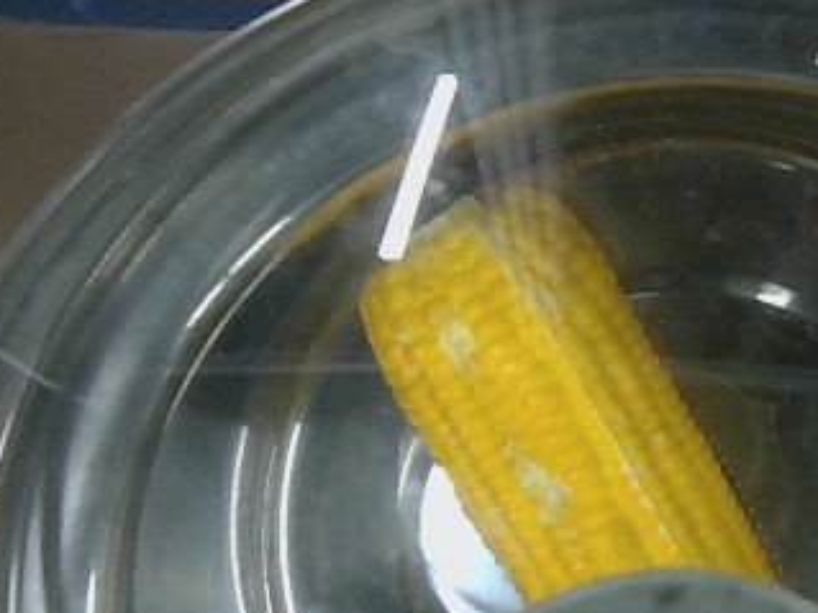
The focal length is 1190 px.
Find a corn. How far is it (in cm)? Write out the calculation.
Location: (516, 357)
Endpoints: (452, 482), (660, 366)
Size in the image = sqrt((660 - 452)^2 + (482 - 366)^2) = 238 px
Actual size ≈ 4.9 cm
Distance from the camera = focal length * actual size / size in the image = 1190 * 4.9 / 238 = 24.5 cm
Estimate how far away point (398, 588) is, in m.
0.258
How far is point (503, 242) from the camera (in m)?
0.224
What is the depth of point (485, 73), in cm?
19.6
